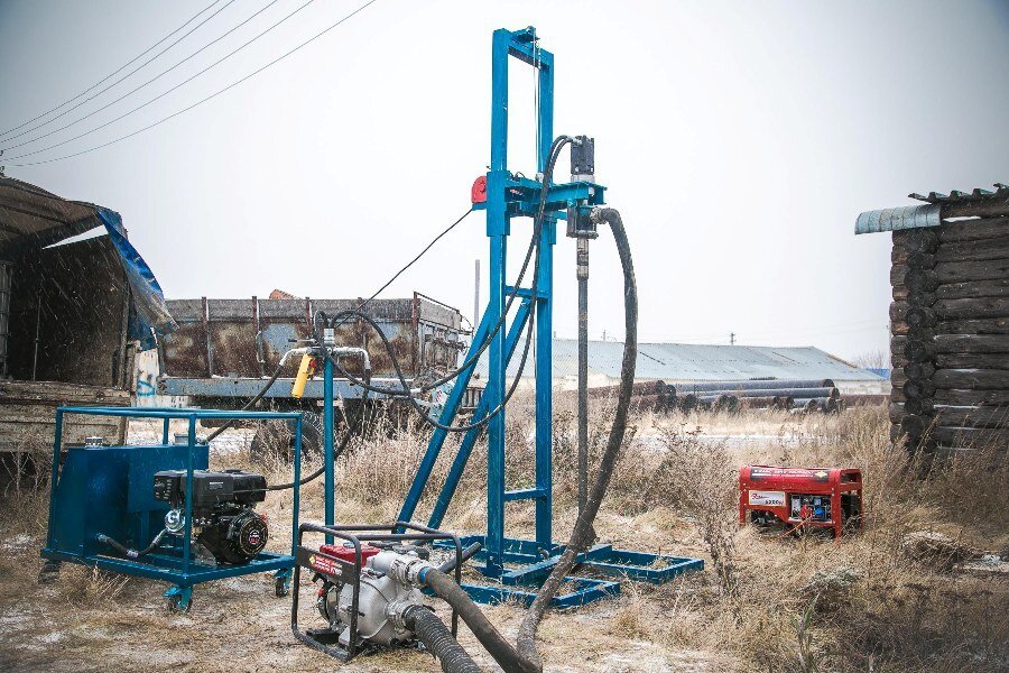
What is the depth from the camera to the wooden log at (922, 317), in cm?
996.9
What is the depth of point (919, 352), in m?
9.95
